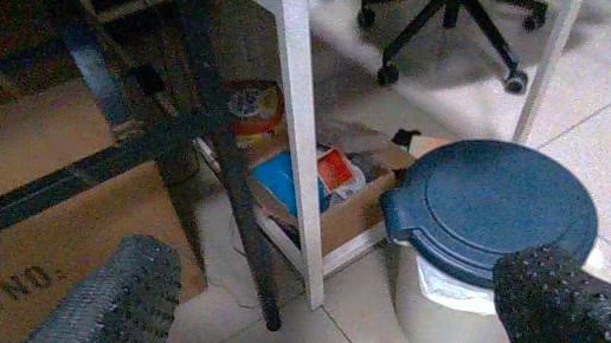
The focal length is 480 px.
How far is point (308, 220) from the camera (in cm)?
73.9
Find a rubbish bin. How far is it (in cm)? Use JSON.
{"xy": [489, 209], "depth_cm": 64.3}
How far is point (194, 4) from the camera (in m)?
0.469
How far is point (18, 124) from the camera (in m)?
0.531
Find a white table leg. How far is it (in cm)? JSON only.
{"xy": [296, 121], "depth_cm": 59.7}
